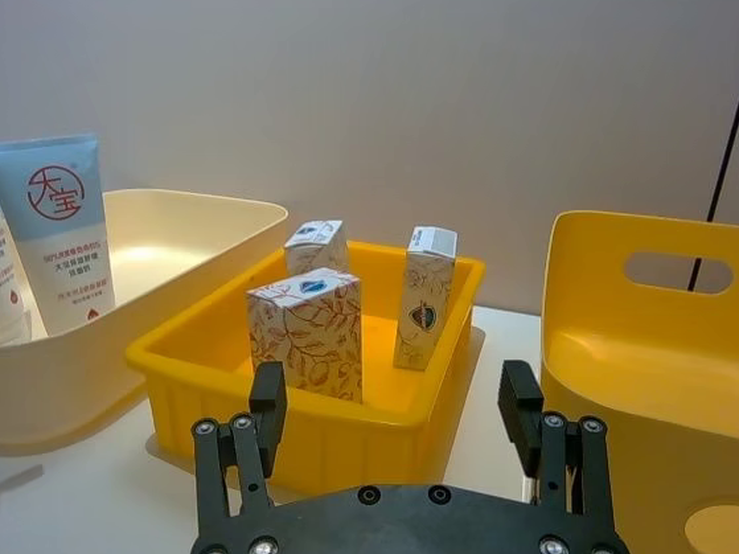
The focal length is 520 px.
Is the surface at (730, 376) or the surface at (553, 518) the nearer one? the surface at (553, 518)
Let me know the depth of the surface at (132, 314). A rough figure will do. 0.35 m
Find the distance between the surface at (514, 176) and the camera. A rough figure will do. 0.48 m
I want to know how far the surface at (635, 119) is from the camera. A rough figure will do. 0.43 m
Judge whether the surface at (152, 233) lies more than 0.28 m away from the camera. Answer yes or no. yes
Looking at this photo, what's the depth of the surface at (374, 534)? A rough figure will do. 0.11 m
